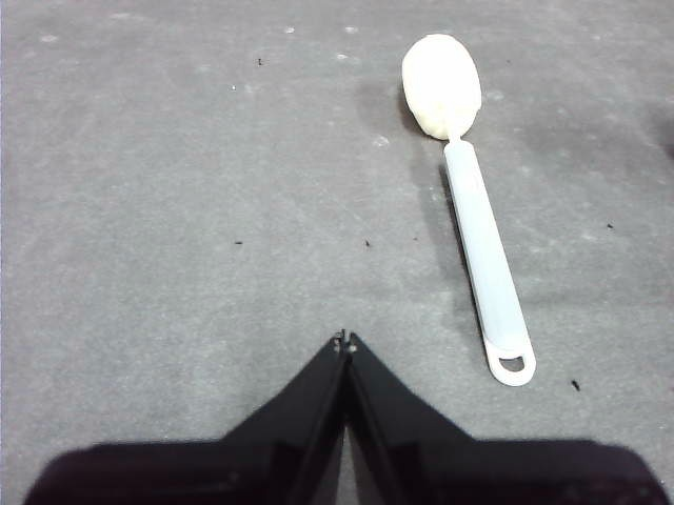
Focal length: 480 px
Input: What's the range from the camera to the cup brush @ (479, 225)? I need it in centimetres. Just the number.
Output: 25.8
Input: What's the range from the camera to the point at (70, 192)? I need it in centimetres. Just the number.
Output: 29.8
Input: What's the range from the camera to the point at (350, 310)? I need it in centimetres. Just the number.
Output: 23.5
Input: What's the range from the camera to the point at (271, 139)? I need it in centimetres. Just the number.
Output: 34.9
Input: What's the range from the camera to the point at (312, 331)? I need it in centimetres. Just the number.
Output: 22.6
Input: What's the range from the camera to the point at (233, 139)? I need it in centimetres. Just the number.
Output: 34.8
